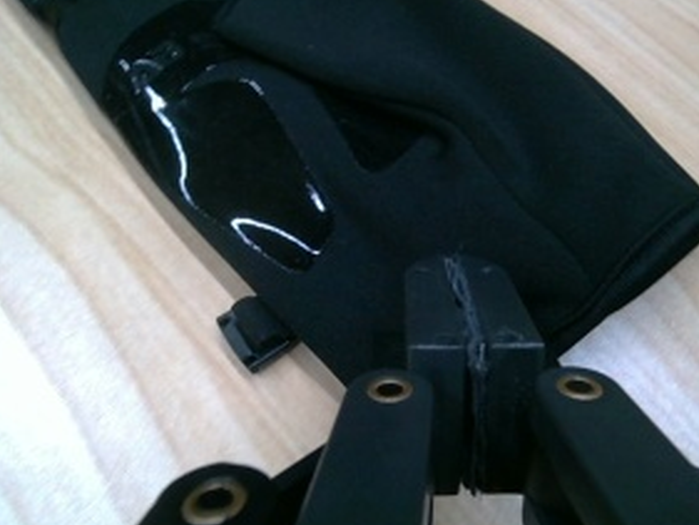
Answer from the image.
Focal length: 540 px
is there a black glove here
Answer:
yes
